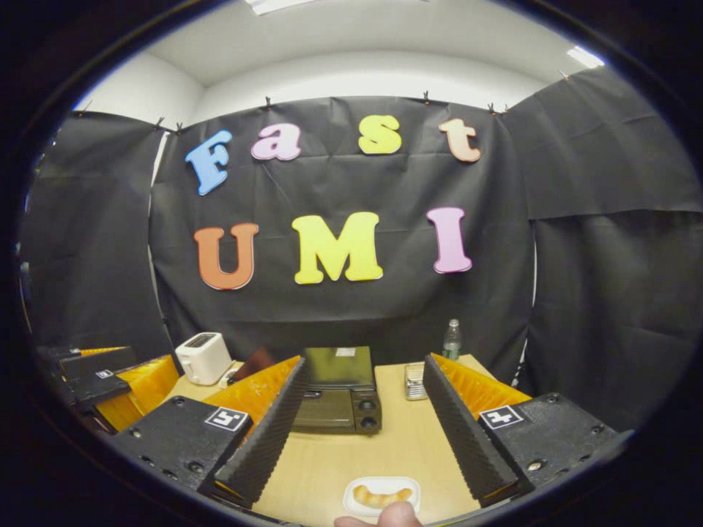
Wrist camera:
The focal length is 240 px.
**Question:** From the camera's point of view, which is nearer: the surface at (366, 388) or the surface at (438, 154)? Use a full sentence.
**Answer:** Measured from the camera, the closer of the surface at (366, 388) and the surface at (438, 154) is the surface at (366, 388).

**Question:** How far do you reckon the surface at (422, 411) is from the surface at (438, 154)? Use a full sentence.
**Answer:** The distance separating the surface at (422, 411) and the surface at (438, 154) is roughly 1191 mm.

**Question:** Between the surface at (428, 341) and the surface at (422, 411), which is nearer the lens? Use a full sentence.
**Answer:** Between the surface at (428, 341) and the surface at (422, 411), the nearer to the camera turns out to be the surface at (422, 411).

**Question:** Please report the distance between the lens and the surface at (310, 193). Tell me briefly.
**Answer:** The surface at (310, 193) sits 959 mm from the camera.

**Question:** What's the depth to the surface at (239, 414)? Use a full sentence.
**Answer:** Relative to the camera, the surface at (239, 414) sits at a depth of 66 mm.

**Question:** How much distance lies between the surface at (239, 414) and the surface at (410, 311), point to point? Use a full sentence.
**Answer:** Between the surface at (239, 414) and the surface at (410, 311), the distance is 943 mm.

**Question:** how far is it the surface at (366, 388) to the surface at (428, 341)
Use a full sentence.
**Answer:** The 3D distance between the surface at (366, 388) and the surface at (428, 341) comes to 619 mm.

